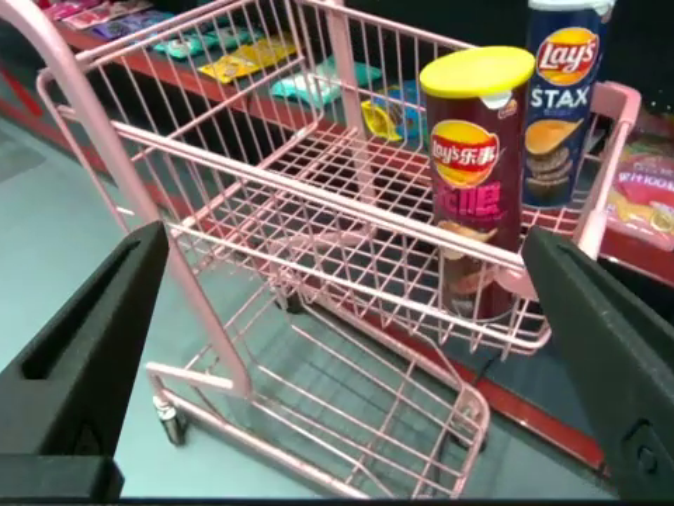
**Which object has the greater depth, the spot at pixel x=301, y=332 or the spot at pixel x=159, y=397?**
the spot at pixel x=301, y=332

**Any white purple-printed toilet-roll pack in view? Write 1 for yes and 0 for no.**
0

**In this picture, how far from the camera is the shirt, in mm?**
I can't see the shirt here.

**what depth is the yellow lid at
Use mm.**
291 millimetres

